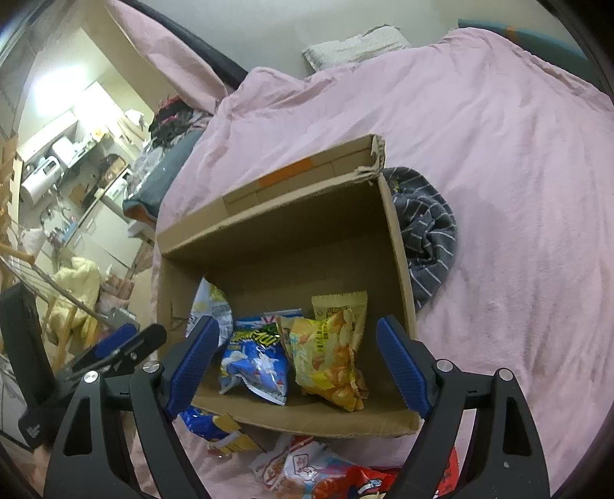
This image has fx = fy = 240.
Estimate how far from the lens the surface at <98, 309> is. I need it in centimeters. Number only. 147.0
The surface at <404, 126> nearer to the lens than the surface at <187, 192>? Yep.
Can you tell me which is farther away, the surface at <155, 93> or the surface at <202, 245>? surface at <155, 93>
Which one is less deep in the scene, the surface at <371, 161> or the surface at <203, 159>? surface at <371, 161>
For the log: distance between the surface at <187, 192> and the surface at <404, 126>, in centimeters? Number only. 51.2
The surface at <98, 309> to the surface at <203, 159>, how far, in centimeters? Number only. 189.4
